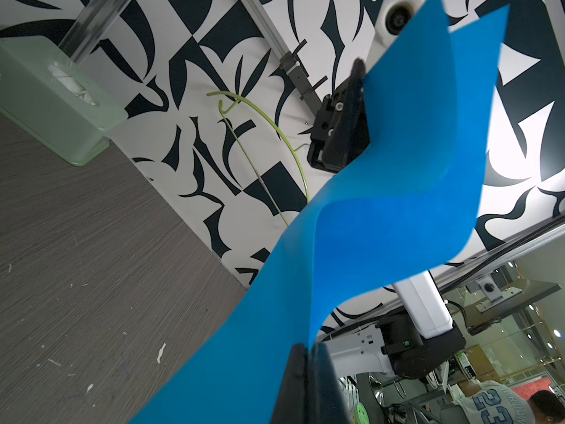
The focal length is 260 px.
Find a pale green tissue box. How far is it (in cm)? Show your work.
Position in the image: (45, 100)
Endpoints: (24, 130), (74, 62)
Span in pixels = √((74 − 24)² + (130 − 62)²) = 84 px
True span ≈ 15.6 cm
Distance from the camera = focal length × true span ÷ span in pixels = 260 × 15.6 ÷ 84 = 48.3 cm
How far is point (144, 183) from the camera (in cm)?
64.8
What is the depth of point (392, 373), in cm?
40.9
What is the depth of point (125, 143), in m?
0.694
